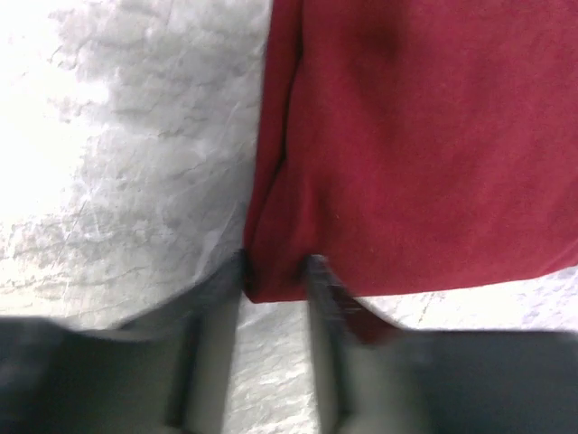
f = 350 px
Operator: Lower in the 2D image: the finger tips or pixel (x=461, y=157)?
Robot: the finger tips
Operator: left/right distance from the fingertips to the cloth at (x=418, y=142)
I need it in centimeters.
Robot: right: 6.2
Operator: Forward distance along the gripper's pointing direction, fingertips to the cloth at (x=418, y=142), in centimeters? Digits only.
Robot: 4.2
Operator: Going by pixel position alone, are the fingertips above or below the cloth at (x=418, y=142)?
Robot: below
